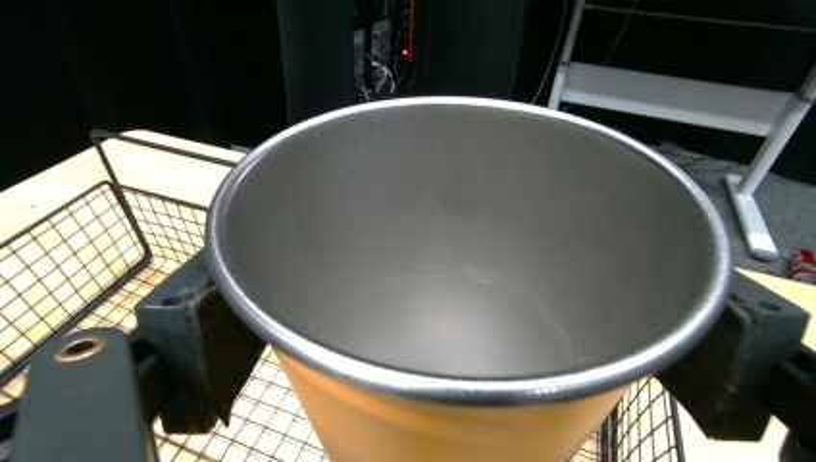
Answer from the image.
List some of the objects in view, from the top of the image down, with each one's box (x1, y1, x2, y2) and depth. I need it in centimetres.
1. white metal stand: [548, 0, 816, 260]; 135.0 cm
2. black wire basket: [0, 131, 683, 462]; 34.3 cm
3. red soda can: [791, 248, 816, 285]; 124.6 cm

